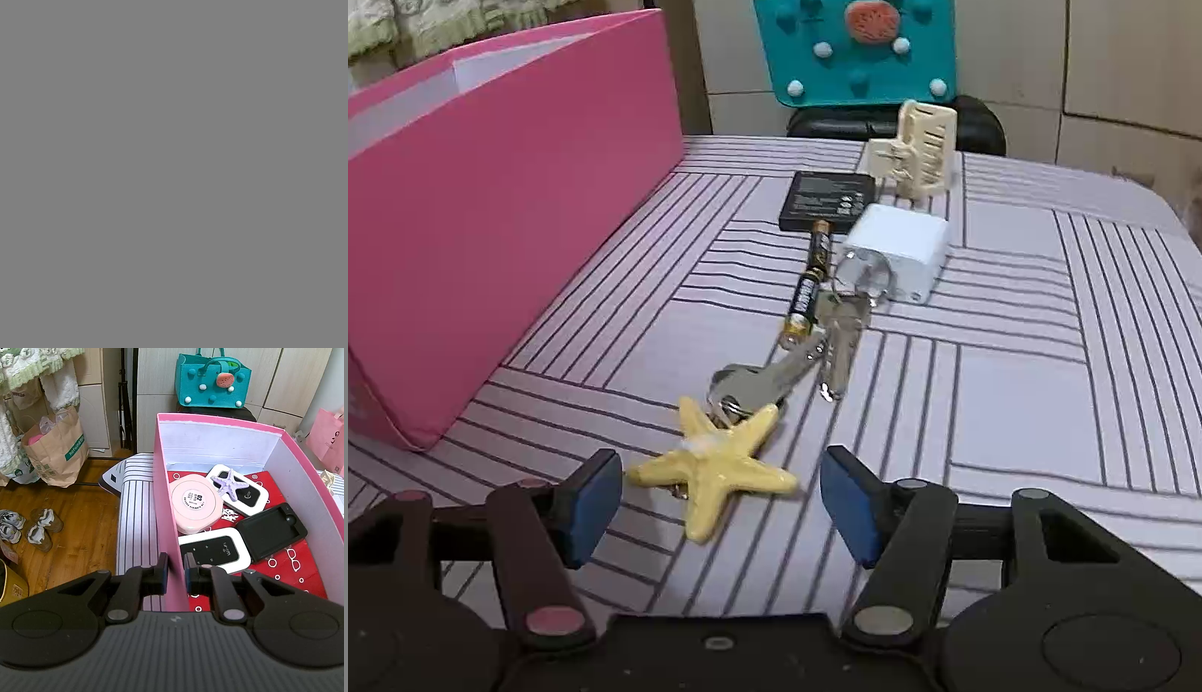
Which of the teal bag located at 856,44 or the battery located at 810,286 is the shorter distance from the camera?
the battery
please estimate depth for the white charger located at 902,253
0.219 m
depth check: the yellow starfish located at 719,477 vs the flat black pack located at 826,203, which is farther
the flat black pack
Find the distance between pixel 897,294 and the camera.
0.233 m
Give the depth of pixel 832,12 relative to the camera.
0.727 m
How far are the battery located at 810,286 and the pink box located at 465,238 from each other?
0.146 m
